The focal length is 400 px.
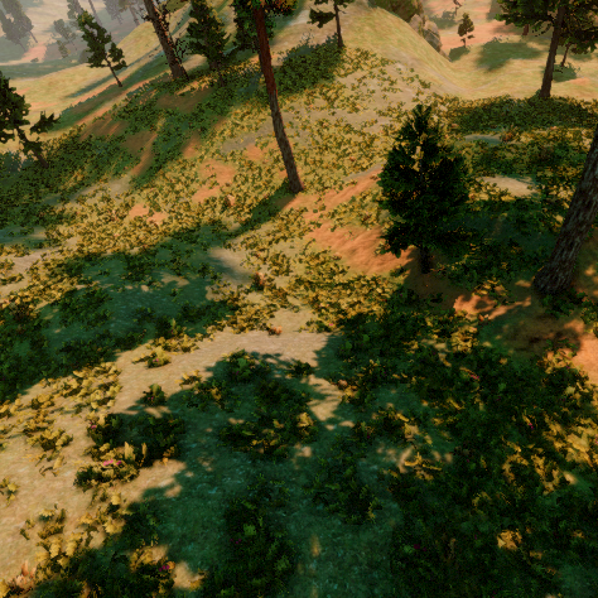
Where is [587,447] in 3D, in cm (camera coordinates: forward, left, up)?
(939, -636, -324)

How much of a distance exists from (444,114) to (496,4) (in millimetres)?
46001

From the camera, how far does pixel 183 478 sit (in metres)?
7.66

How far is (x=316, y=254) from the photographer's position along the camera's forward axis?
19.4m

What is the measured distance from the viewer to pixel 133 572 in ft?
20.5

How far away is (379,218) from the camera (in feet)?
61.3

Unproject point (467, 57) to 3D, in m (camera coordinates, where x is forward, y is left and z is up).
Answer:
(43.82, -18.71, 26.99)

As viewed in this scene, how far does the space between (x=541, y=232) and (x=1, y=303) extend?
1991 centimetres

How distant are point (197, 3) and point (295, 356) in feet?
85.1

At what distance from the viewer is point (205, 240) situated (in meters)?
20.6

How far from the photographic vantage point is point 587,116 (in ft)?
91.7

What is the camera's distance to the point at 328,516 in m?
7.52

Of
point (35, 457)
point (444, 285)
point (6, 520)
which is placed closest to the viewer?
point (6, 520)

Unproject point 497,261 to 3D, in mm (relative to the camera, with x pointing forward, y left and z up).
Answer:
(13998, -6786, 1322)

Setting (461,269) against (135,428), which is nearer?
(135,428)

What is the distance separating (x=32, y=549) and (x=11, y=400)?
222 inches

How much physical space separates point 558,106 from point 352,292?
26.0 m

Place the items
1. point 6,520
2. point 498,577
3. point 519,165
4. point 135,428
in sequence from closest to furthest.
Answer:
1. point 6,520
2. point 498,577
3. point 135,428
4. point 519,165

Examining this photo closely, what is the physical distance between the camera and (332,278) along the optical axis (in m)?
17.4

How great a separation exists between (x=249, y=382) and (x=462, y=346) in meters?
6.18

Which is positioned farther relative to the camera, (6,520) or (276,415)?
(276,415)

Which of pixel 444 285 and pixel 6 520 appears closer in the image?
pixel 6 520

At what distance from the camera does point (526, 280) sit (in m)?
13.2
